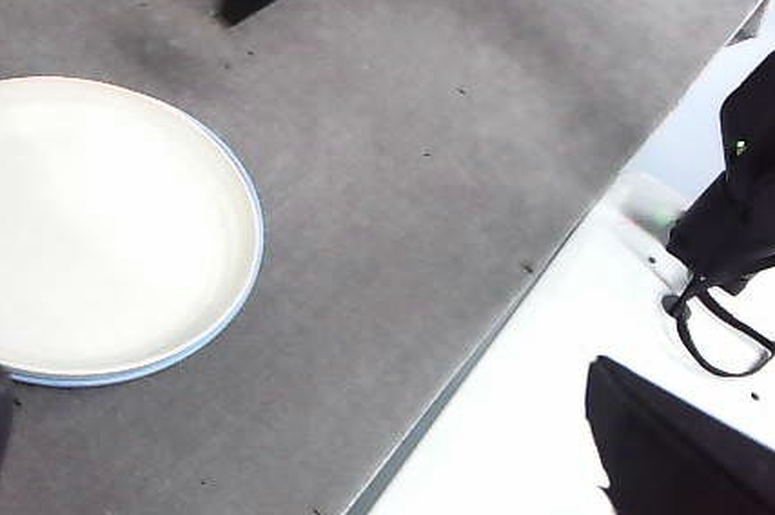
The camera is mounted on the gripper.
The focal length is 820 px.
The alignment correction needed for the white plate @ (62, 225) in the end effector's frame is 0.14 metres left and 0.11 metres down.
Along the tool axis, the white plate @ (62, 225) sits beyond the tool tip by 0.33 metres.
